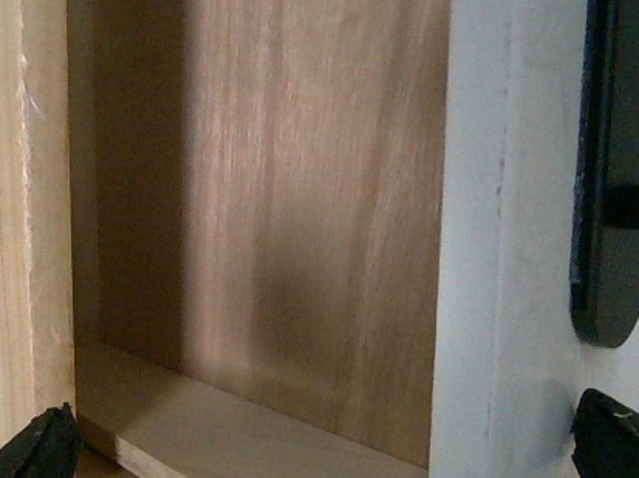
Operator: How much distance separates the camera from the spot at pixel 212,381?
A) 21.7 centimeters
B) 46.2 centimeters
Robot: A) 21.7 centimeters
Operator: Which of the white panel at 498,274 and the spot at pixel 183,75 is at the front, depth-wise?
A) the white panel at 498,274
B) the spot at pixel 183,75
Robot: A) the white panel at 498,274
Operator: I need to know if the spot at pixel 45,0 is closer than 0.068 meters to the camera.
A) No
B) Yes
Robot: A) No
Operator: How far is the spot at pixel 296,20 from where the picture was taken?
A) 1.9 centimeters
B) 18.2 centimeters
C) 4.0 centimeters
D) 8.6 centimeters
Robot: B) 18.2 centimeters
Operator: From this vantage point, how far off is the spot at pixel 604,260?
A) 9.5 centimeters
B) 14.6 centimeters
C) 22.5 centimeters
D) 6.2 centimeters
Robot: A) 9.5 centimeters
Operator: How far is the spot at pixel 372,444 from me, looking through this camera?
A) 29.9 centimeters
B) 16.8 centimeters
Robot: B) 16.8 centimeters
